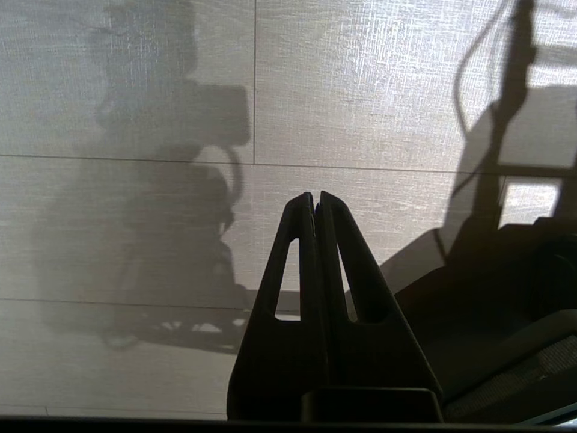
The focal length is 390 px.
I want to know how far pixel <11, 393> is from pixel <137, 159>. Answer in centimeters.
about 45.1 cm
what depth is pixel <46, 165> at
Answer in centimeters.
about 43.1 cm
What's the z-distance of pixel <496, 258> from the camera in centimeters?
about 47.8 cm
depth of pixel <11, 393>
Answer in centimeters.
about 58.3 cm
Distance, pixel <496, 258> to pixel <176, 242> in centimeters?
about 38.8 cm
Is it the case that pixel <137, 159> lies farther from the camera than pixel <461, 303>? True or false?
false
Can you tell how far pixel <176, 242> is from the camera in centimeters?
about 46.9 cm
What's the camera's distance to pixel <137, 335> in centimeters?
about 53.0 cm
